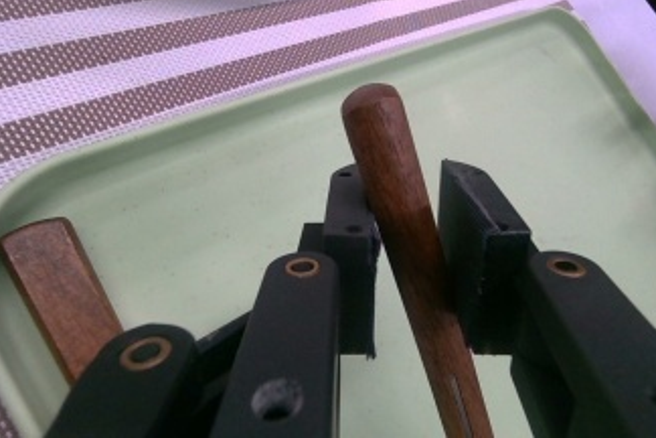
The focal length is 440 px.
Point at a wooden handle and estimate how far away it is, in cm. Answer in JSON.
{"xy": [373, 110], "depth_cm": 7.7}
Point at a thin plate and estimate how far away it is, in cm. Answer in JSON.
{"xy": [189, 199], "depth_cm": 14.3}
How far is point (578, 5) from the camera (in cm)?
37.4
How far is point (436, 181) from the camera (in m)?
0.20
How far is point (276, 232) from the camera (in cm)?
15.5
